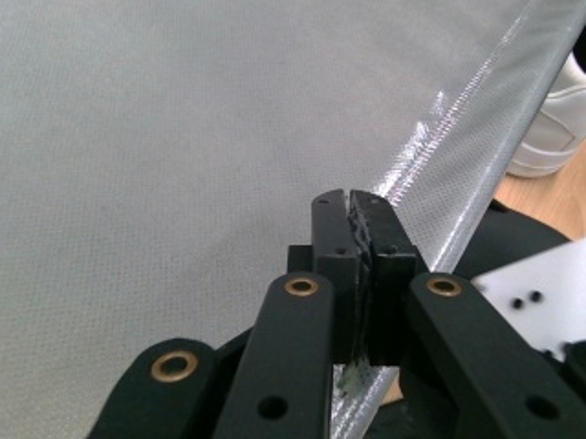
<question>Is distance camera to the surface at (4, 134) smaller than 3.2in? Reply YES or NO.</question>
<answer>NO</answer>
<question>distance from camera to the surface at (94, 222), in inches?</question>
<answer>5.4in</answer>
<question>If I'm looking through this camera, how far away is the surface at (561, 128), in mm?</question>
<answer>329mm</answer>
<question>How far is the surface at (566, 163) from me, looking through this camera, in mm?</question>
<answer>401mm</answer>
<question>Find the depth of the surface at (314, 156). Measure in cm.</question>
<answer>15.1cm</answer>
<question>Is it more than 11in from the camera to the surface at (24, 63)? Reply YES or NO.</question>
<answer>NO</answer>
